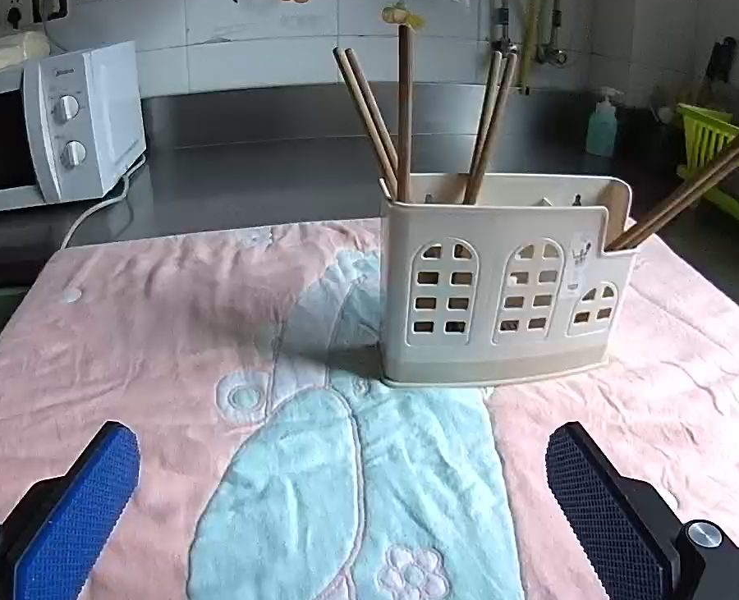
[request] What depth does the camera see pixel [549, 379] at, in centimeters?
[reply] 38.0 cm
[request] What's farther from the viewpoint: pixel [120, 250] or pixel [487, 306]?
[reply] pixel [120, 250]
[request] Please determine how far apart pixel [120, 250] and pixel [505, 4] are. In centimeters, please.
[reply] 98.6 cm
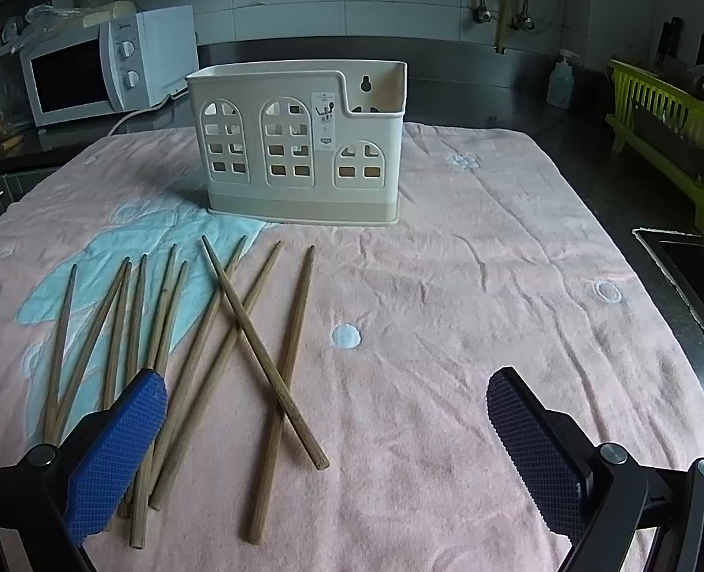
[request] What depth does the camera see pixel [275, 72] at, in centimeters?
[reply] 28.1 cm
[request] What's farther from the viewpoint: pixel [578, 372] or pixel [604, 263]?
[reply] pixel [604, 263]
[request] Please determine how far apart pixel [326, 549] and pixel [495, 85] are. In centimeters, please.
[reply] 119.9 cm
